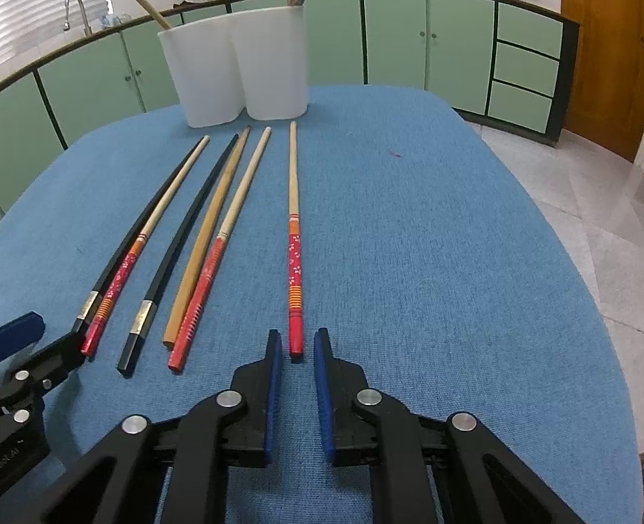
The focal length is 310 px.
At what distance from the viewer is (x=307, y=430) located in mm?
104

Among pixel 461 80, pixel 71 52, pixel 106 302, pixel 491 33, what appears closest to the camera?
pixel 106 302

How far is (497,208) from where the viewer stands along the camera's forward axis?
0.618 feet

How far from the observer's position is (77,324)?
13.1 cm

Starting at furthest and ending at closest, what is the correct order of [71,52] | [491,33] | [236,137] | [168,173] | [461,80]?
[461,80]
[491,33]
[71,52]
[236,137]
[168,173]

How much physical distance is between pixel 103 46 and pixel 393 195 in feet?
5.34

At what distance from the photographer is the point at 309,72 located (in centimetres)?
172.5

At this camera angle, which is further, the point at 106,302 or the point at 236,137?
the point at 236,137

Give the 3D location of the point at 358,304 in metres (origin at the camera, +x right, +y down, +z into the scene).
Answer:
(0.017, 0.020, 0.143)

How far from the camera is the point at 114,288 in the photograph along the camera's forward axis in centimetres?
14.9

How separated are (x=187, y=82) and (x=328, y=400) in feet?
1.06

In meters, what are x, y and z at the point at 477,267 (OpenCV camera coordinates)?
(0.084, 0.003, 0.153)

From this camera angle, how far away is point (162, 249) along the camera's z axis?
0.578 ft

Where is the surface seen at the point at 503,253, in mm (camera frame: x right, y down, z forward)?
(106, -5, 160)

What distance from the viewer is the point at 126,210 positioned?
210 mm

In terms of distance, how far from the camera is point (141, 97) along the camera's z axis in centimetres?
126.1

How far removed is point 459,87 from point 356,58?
0.62m

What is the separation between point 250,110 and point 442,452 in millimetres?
333

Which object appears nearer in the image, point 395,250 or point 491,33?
point 395,250

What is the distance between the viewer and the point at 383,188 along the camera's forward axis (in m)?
0.21

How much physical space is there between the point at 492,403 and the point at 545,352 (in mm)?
41

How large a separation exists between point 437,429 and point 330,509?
53 millimetres
